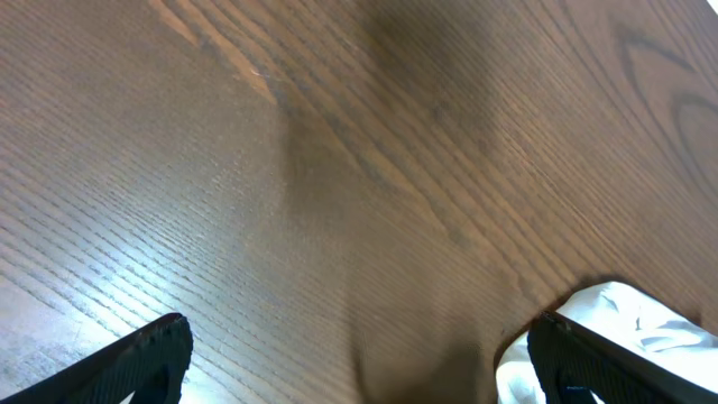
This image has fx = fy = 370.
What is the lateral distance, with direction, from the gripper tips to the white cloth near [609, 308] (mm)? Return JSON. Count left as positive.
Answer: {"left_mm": -206}
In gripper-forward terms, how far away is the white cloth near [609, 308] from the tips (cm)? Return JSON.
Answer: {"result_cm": 16.0}
